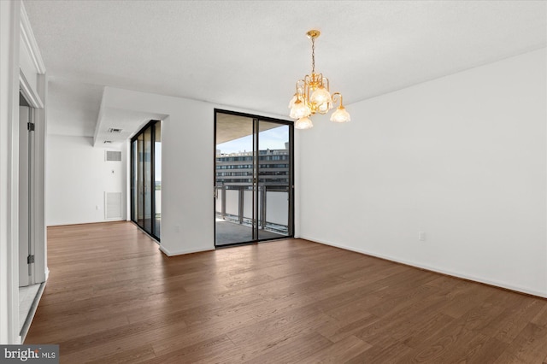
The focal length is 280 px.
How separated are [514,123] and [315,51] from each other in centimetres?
234

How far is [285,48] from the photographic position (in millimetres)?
2877

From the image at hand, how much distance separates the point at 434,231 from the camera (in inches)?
147

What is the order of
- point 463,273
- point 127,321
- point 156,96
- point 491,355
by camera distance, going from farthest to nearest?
point 156,96, point 463,273, point 127,321, point 491,355

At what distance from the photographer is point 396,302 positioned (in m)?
2.71

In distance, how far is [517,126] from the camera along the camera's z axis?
9.98ft

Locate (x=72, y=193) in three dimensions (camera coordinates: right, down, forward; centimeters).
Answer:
(-562, 32, 771)

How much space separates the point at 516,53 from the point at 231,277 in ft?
13.5

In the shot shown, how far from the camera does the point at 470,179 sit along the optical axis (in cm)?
339

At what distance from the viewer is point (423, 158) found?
12.7 ft

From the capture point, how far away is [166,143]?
4551mm

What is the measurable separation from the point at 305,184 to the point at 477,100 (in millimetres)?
3206

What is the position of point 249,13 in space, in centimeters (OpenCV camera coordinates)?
(-20, -140, 229)

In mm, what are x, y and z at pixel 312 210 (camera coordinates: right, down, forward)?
(793, 584, 5633)

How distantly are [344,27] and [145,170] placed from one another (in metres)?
5.32

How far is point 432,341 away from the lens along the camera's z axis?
2051mm

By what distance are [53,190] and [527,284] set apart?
32.2ft

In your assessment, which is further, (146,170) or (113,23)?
(146,170)

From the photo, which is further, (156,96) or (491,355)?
(156,96)

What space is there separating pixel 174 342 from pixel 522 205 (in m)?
3.69

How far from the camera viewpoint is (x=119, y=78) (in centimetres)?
366

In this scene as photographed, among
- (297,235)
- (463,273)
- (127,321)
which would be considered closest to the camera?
(127,321)
